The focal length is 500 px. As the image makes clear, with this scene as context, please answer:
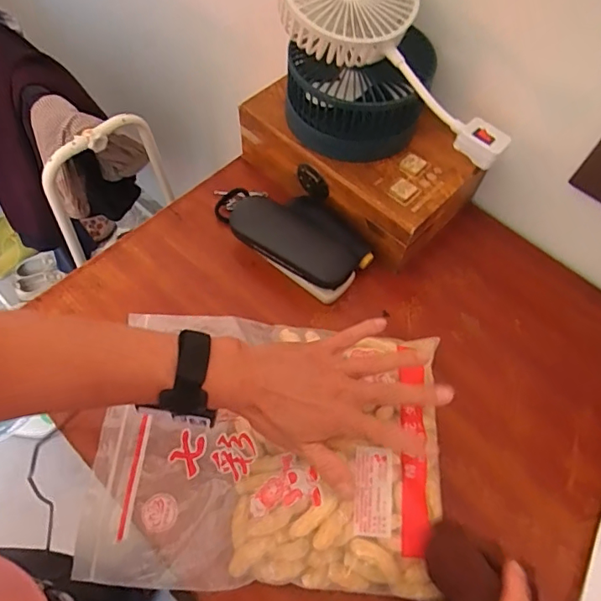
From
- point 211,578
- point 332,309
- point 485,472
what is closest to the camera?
point 211,578

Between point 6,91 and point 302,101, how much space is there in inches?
23.62

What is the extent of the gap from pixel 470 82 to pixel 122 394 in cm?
51.2

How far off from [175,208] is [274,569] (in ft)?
1.388

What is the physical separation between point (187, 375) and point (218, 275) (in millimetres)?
245

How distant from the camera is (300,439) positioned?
1.345 ft

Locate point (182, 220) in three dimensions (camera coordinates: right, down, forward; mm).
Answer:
(-150, -102, 628)

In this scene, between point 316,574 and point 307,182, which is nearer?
point 316,574

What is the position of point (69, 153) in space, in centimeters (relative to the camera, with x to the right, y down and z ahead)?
(-34.2, -21.8, 72.2)

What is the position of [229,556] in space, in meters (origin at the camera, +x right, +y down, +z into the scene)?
(-0.061, 0.219, 0.433)

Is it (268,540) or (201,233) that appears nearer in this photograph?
(268,540)

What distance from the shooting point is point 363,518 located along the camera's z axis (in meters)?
0.432

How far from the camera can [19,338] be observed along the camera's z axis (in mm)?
325

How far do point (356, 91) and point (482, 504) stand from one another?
44.0 cm

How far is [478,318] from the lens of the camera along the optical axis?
1.920 feet

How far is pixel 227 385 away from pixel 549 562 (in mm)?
340

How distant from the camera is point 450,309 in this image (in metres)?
0.588

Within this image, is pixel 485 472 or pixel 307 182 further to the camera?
pixel 307 182

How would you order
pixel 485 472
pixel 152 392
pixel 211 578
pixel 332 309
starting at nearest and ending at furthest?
pixel 152 392 < pixel 211 578 < pixel 485 472 < pixel 332 309

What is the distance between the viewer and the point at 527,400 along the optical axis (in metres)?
0.539

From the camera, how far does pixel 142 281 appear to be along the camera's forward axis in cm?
58.9

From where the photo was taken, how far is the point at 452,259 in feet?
2.030

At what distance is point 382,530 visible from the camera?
0.432m
